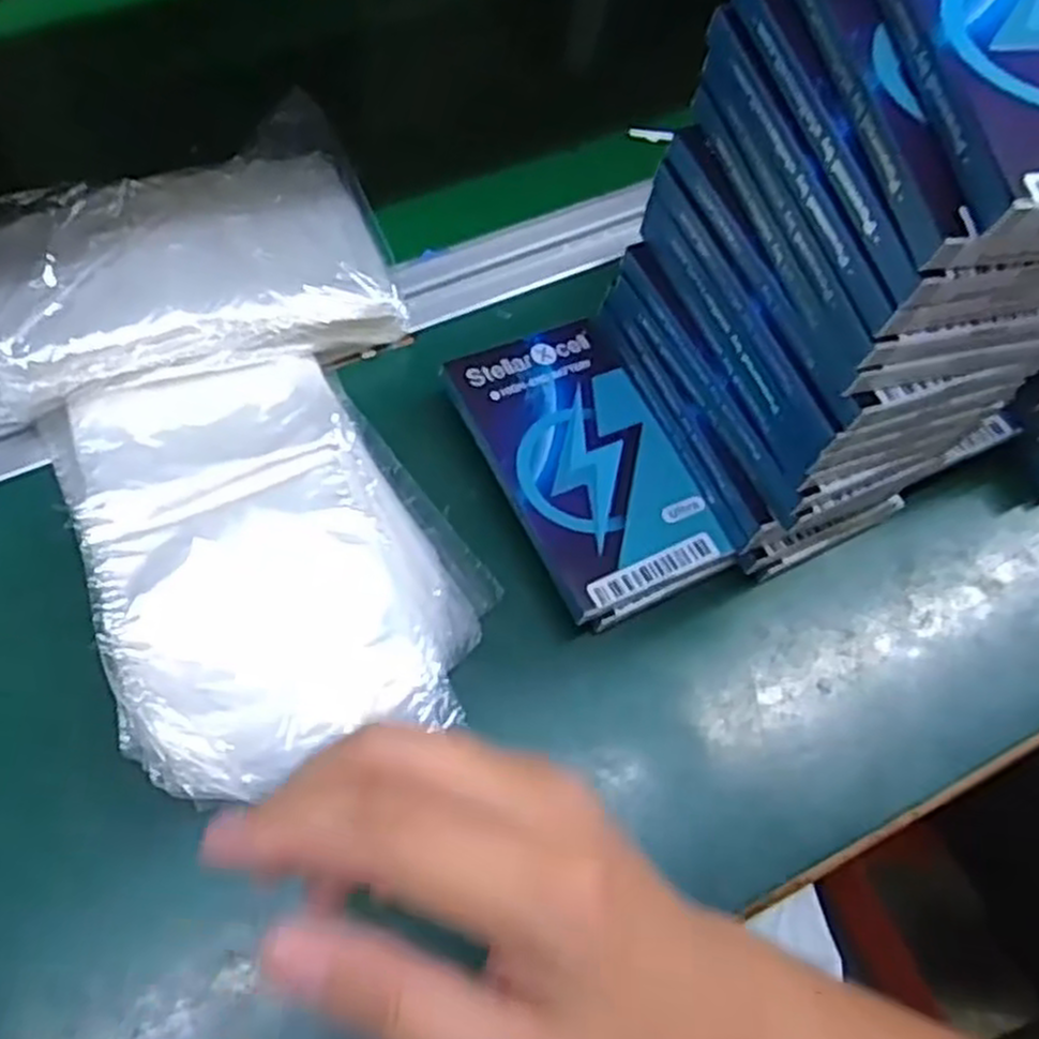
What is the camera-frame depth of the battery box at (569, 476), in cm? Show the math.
Edges: (512, 341), (657, 602)
True span across the line of sight ≈ 13.1 cm
Span in the image = √((657 - 512)² + (602 - 341)²) = 299 px
Focal length ≈ 850 px
Depth = focal length × true span / span in the image = 850 × 13.1 / 299 = 37.2 cm
